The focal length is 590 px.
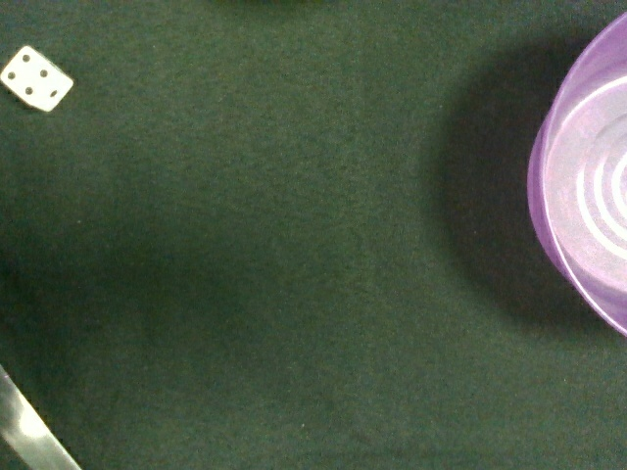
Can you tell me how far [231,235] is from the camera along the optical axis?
23.2 cm

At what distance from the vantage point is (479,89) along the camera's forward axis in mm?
230

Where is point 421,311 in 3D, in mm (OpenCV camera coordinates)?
(42, 29, 231)

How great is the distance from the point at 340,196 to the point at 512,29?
0.091m

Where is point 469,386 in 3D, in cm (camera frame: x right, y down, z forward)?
(6.0, 5.8, 23.1)

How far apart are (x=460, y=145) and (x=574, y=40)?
5.8cm

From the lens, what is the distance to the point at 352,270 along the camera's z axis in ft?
0.760

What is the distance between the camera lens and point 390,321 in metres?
0.231

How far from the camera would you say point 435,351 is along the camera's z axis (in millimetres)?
231

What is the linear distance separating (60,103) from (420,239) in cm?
14.9

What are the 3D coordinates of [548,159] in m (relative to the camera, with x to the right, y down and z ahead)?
(0.089, -0.029, 0.228)

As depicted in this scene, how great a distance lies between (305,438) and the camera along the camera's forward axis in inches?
9.15

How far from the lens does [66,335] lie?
23.3 cm

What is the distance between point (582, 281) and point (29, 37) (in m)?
0.231

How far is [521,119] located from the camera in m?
0.230

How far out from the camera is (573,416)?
9.07 inches

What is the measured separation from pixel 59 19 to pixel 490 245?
0.615 ft

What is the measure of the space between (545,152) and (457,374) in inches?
3.53
